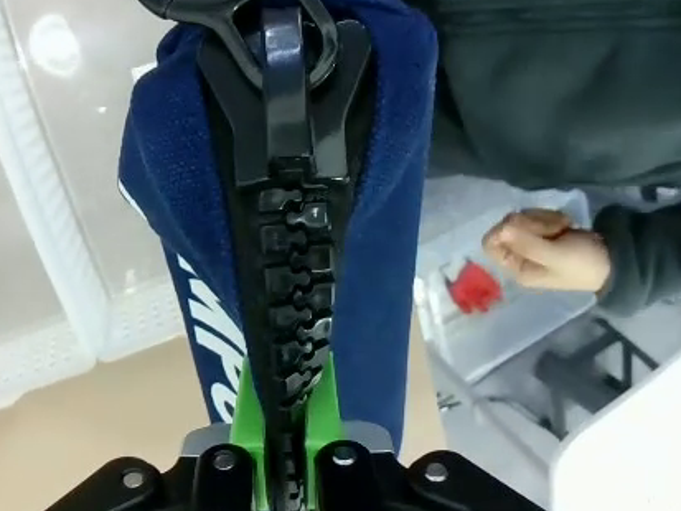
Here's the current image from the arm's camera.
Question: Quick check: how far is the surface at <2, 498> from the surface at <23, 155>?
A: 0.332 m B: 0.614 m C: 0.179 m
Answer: A

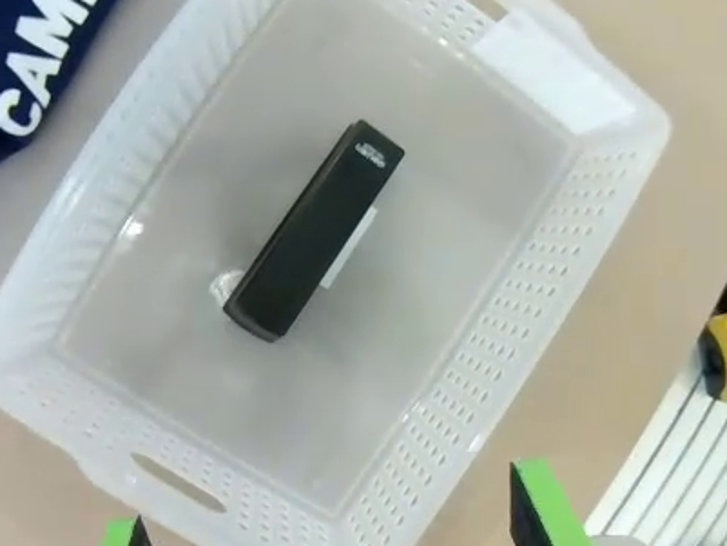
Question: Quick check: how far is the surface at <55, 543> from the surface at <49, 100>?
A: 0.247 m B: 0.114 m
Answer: A

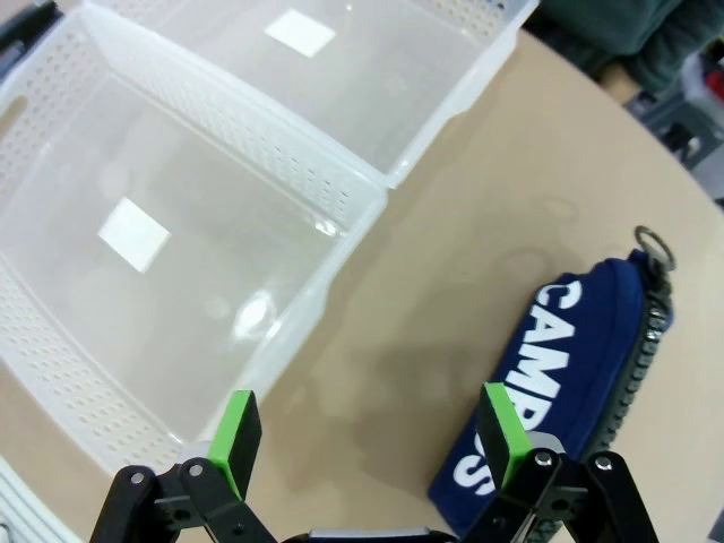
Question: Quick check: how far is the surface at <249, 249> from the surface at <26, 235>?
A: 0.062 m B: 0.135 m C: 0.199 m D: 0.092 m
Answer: C

